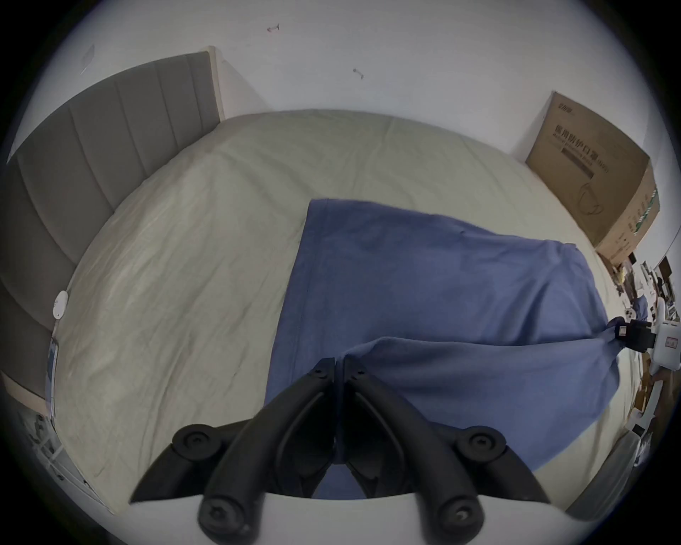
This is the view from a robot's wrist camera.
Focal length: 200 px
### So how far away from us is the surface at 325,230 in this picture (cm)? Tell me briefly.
It's about 21.0 cm away.

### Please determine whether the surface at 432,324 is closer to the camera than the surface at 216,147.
yep

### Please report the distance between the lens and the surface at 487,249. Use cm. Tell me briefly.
Approximately 20.9 cm.

